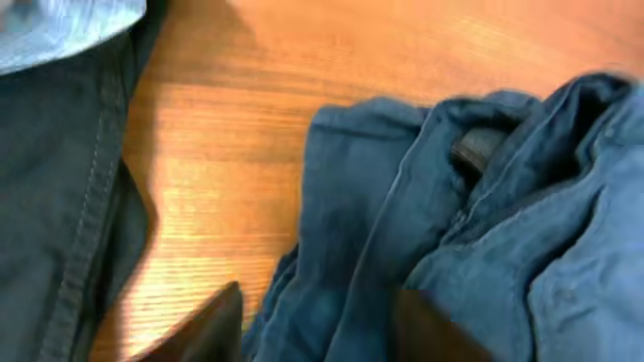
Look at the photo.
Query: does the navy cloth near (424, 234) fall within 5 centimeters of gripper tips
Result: no
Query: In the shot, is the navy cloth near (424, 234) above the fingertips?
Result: yes
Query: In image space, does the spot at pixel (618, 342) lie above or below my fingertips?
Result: below
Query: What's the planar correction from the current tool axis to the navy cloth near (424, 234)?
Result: 5.9 centimeters right, then 3.7 centimeters down
